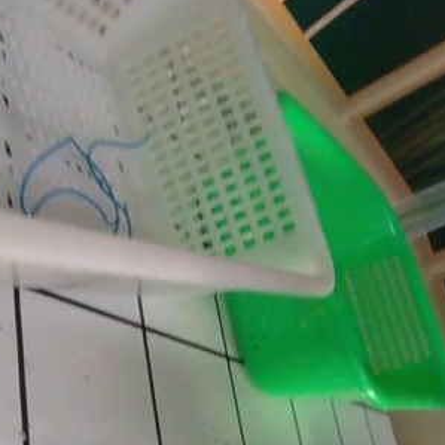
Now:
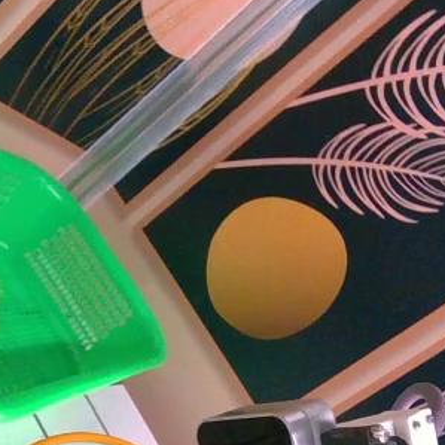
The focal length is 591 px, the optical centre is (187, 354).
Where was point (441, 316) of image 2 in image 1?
out of view
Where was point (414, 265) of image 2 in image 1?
out of view
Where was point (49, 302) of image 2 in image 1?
[354, 321]
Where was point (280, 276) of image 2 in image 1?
out of view
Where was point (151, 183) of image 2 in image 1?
out of view
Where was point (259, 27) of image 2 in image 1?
out of view
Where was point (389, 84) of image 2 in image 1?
out of view
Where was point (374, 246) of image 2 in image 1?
out of view
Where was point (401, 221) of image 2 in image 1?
out of view
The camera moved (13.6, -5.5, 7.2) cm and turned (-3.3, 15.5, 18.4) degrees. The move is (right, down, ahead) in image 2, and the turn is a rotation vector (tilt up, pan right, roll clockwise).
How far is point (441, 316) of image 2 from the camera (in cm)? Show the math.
Same point in image 1: out of view, so can't triangulate
Depth ≈ 66.3 cm
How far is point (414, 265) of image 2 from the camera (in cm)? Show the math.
Same point in image 1: out of view, so can't triangulate
Depth ≈ 67.4 cm
